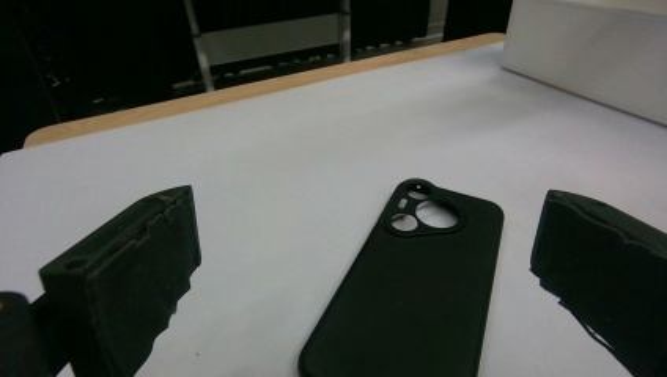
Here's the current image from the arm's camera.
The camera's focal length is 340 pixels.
Relative to the spot at pixel (254,341), the spot at pixel (58,223) is further back by 7.0 centimeters.
The estimated distance from the spot at pixel (254,341) to the spot at pixel (79,77) is 200.5 centimeters.
Out of the spot at pixel (225,79) and the spot at pixel (145,27), the one further from the camera is the spot at pixel (225,79).
Between the spot at pixel (450,69) and the spot at pixel (79,77), the lens is nearest to the spot at pixel (450,69).
